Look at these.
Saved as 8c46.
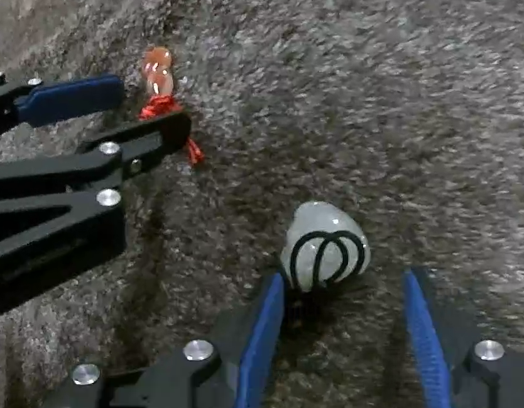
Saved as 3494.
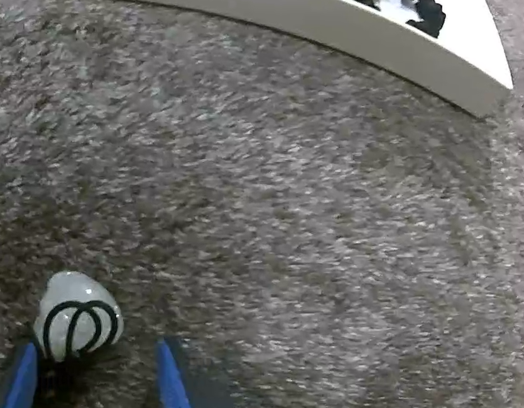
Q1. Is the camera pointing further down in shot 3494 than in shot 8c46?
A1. no

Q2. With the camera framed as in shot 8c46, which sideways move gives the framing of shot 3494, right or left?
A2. right

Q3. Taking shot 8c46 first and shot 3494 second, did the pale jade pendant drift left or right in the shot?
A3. left

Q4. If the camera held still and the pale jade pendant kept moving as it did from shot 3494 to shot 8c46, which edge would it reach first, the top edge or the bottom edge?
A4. the top edge

